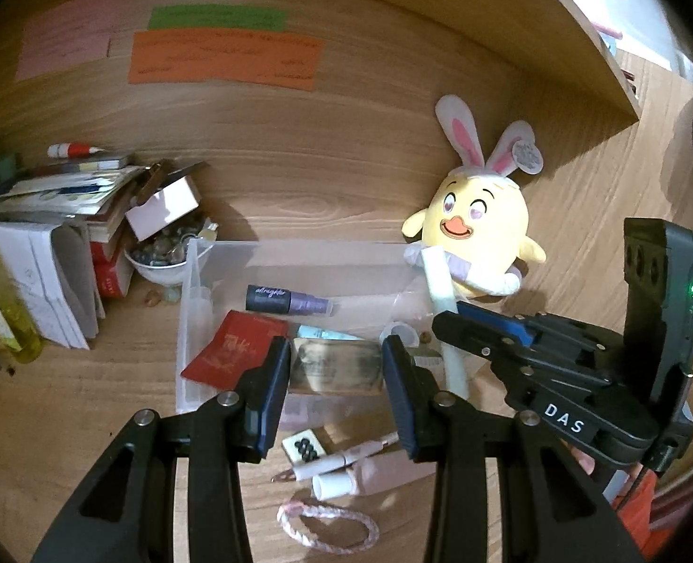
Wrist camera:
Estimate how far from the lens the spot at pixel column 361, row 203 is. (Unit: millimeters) I'd say 401 mm.
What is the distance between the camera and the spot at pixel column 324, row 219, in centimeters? Roughly 39.7 cm from the viewpoint.
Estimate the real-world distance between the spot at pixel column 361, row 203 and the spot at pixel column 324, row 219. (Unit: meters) Roughly 0.057 m in a straight line.
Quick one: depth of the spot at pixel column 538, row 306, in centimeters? About 36.2 cm from the camera.
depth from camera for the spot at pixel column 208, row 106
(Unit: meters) Estimated at 0.243 m.
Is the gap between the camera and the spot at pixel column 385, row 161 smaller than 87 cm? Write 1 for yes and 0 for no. 1
